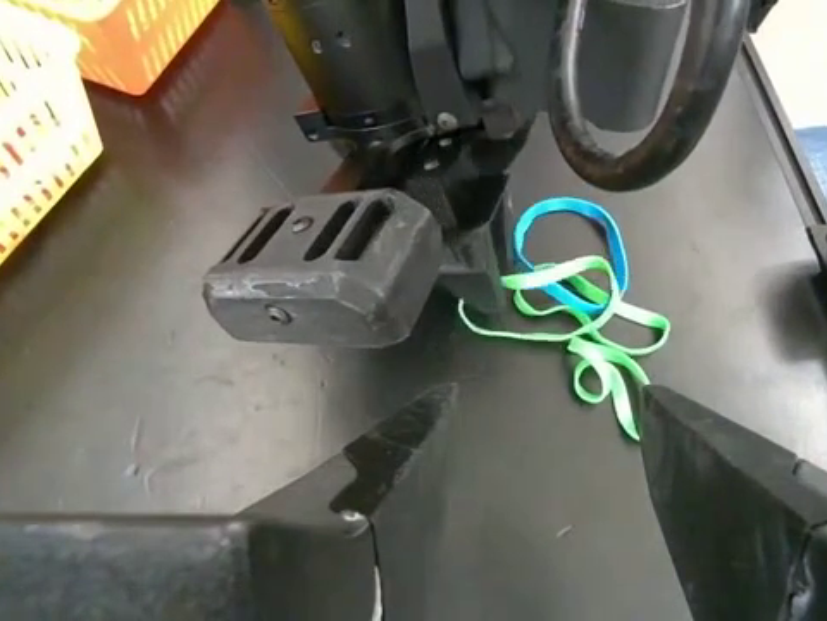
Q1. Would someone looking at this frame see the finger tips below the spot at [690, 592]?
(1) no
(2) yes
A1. 1

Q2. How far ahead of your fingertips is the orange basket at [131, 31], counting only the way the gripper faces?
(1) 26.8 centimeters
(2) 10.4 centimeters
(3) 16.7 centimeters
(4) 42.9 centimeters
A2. 3

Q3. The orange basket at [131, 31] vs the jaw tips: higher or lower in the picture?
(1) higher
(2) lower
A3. 1

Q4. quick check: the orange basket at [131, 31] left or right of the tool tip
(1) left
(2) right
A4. 1

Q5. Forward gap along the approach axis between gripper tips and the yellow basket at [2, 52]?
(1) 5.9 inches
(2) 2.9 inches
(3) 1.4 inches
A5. 1

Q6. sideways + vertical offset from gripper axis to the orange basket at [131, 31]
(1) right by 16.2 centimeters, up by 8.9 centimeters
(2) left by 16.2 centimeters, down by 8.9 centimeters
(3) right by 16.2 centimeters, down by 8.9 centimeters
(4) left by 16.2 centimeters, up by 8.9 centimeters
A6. 4

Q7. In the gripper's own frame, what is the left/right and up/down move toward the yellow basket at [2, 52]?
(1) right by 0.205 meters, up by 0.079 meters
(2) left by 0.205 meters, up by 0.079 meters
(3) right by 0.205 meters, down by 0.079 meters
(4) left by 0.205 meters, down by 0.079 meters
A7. 2

